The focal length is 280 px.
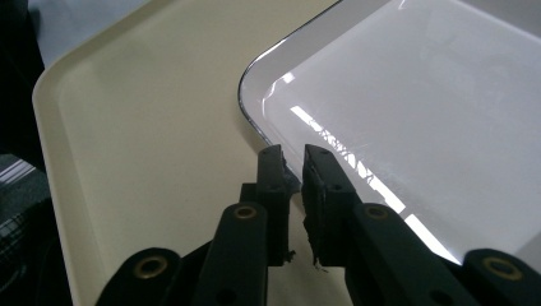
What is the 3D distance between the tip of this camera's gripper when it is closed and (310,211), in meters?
0.03

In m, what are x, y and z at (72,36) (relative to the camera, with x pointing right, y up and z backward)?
(-0.182, 0.109, -0.254)

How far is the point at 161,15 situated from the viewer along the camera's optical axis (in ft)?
0.75

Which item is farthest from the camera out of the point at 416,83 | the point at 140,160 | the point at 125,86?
the point at 125,86

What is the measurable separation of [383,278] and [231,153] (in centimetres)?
11.6

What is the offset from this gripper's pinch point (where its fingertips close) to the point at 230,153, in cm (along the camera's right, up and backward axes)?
(-3.1, 0.8, -4.6)

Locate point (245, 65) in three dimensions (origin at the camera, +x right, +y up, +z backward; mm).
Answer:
(-16, 58, -183)

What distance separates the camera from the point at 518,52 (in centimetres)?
13.9

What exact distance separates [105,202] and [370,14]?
0.20 m

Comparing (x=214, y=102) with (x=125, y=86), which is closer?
(x=214, y=102)

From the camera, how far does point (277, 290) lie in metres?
0.12

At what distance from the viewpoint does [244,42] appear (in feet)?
0.63

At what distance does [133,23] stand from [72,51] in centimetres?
5.2

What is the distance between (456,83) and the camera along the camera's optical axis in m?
0.14

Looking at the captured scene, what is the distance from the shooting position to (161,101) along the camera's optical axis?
18.9 centimetres

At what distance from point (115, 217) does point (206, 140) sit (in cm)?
6.8

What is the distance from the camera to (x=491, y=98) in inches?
5.22

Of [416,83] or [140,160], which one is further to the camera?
[140,160]

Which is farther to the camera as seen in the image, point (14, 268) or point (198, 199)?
point (14, 268)

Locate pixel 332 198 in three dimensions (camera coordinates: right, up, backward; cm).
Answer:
(1.7, -1.2, -7.3)

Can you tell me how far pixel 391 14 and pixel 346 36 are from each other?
0.099 ft

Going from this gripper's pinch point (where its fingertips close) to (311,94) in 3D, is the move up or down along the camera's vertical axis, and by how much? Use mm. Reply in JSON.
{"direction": "up", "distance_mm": 42}

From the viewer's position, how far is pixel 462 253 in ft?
0.36

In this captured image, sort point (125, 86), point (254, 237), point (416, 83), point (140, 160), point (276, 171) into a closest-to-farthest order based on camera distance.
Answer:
1. point (254, 237)
2. point (276, 171)
3. point (416, 83)
4. point (140, 160)
5. point (125, 86)

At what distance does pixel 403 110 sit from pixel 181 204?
12.8 centimetres

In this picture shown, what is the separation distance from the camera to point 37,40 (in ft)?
0.87

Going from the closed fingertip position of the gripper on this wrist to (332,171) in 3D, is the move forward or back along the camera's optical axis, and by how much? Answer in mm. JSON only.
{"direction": "back", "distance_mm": 29}
